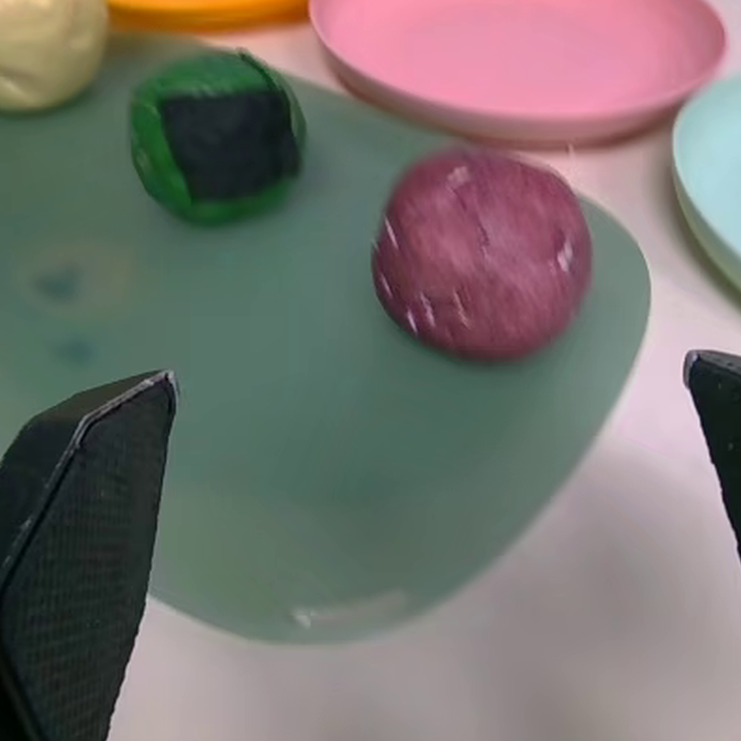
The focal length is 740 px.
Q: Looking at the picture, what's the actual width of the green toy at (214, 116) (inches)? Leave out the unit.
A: 2
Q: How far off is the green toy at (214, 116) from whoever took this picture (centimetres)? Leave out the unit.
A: 23
